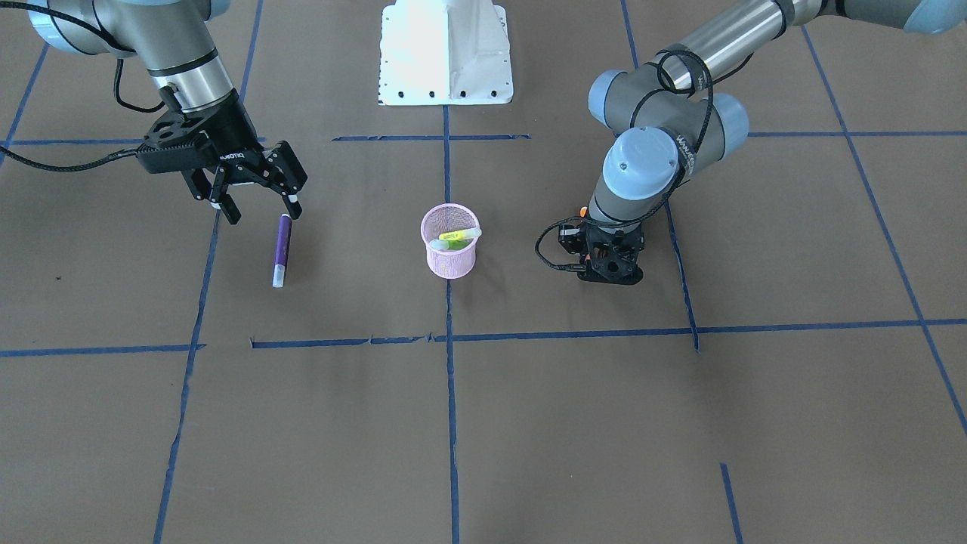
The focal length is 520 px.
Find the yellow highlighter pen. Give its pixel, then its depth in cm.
(454, 235), 84.2 cm
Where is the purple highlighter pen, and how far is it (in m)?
(283, 240), 0.881 m
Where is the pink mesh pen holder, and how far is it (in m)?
(440, 219), 0.857 m
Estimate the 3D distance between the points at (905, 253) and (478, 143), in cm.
79.8
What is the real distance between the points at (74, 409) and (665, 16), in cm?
132.4
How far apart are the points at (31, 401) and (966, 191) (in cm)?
165.5
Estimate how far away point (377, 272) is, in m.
0.879
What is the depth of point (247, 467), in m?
0.746
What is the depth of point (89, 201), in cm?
91.2
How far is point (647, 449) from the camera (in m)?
0.778
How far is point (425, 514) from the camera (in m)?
0.729
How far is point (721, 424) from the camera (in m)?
0.799
